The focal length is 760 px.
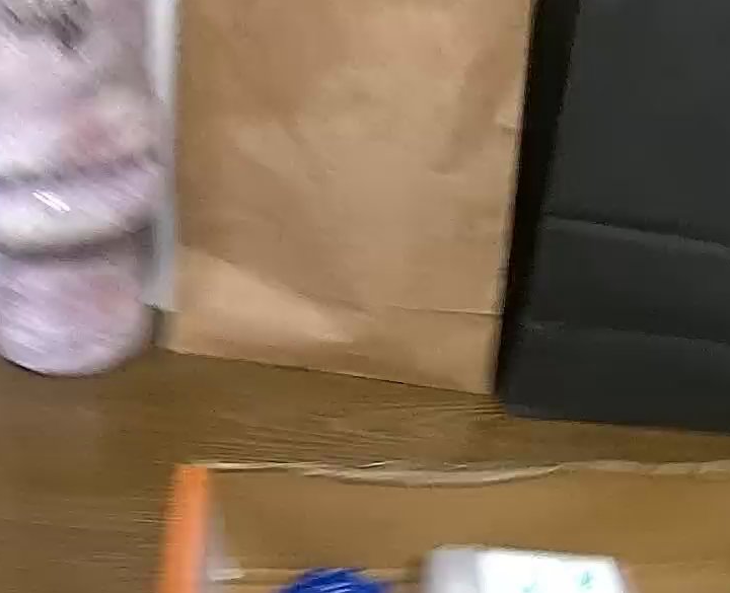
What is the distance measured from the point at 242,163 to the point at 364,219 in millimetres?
80

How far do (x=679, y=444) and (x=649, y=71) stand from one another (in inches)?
9.09

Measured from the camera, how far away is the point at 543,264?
0.415 meters

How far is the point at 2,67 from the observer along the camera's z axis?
345 millimetres

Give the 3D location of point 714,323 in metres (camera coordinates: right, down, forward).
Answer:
(0.211, 0.010, 0.425)

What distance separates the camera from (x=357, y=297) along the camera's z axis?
454 mm

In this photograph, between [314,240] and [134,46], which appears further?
[314,240]

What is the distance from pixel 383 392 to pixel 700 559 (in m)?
0.212

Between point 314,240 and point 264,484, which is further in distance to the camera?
point 314,240

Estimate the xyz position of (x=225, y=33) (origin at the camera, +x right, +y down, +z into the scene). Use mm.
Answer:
(-80, -157, 423)

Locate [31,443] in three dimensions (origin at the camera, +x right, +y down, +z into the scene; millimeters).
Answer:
(-187, 77, 389)

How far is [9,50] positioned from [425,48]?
0.723 ft

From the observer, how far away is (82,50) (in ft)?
1.171

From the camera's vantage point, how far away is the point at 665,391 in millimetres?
444

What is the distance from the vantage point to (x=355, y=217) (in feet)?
1.444

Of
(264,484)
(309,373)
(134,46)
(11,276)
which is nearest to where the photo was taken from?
(264,484)

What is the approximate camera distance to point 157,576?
31.5 centimetres

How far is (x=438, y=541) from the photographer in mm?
313

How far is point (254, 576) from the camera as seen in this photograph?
310 millimetres

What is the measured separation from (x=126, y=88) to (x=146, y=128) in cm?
3.0

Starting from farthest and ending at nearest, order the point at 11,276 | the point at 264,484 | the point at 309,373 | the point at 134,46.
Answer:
the point at 309,373, the point at 11,276, the point at 134,46, the point at 264,484

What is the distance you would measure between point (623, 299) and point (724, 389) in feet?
0.325
